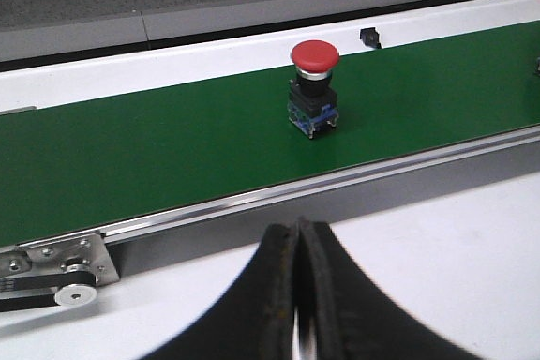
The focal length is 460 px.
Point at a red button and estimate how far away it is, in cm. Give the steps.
Pixel: (316, 56)
Edges: (291, 56), (338, 56)
Apparent size = 338 - 291 = 47 px
True size: about 3.6 cm
Distance from the camera = focal length * true size / apparent size = 460 * 3.6 / 47 = 35.2 cm
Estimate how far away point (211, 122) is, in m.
0.408
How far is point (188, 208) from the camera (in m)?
0.345
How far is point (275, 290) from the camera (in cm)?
8.3
